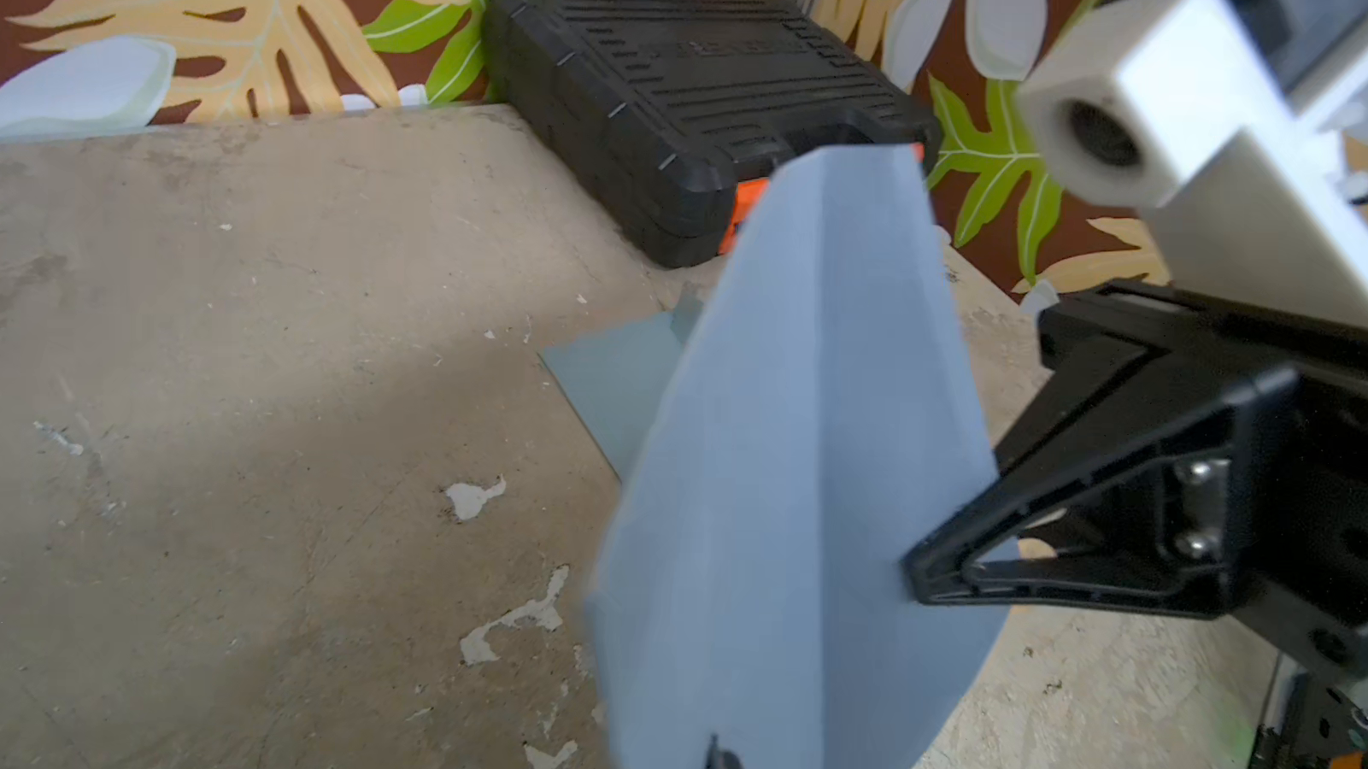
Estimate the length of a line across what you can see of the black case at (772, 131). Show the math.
Real size ≈ 39.2 cm
Edges: (527, 121), (940, 138)
Size in pixels = √((940 − 527)² + (138 − 121)²) = 413 px
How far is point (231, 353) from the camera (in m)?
0.30
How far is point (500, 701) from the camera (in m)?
0.25
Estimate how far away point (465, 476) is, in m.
0.30
